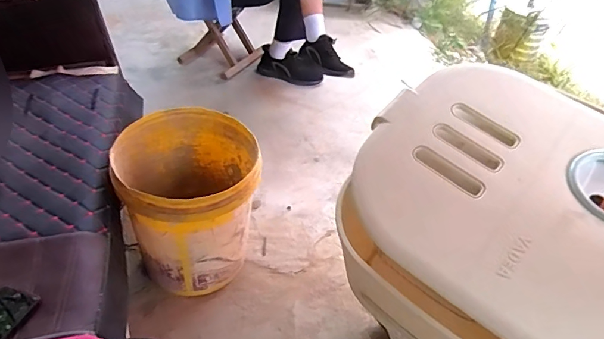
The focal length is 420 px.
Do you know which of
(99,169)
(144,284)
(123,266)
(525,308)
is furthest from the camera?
(144,284)

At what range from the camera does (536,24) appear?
2286mm

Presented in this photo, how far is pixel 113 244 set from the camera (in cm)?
76.8

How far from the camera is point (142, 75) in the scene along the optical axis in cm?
173.3

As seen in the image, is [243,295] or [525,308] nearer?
[525,308]

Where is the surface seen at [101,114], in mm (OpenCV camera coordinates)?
(-482, -132, 1001)

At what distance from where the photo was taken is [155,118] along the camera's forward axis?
3.168ft

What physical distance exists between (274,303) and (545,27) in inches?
85.80

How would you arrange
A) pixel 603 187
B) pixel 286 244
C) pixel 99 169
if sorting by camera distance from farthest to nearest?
pixel 286 244, pixel 99 169, pixel 603 187

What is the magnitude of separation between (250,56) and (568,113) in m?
1.587

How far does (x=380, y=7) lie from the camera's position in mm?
2472

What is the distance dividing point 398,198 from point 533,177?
0.130 m

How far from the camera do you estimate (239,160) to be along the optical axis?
1053mm

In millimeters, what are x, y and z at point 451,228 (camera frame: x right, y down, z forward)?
(135, 53, 375)

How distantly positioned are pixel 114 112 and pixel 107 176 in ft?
0.803

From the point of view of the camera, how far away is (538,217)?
0.374 meters

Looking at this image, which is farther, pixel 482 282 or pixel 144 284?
pixel 144 284

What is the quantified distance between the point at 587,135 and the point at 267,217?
927mm

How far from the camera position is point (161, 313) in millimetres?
1004

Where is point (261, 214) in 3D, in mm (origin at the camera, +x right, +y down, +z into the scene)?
(-123, 135, 1254)

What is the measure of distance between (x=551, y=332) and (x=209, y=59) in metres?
1.858

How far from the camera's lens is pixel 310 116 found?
1.623 m

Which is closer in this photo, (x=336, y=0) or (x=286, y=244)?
(x=286, y=244)
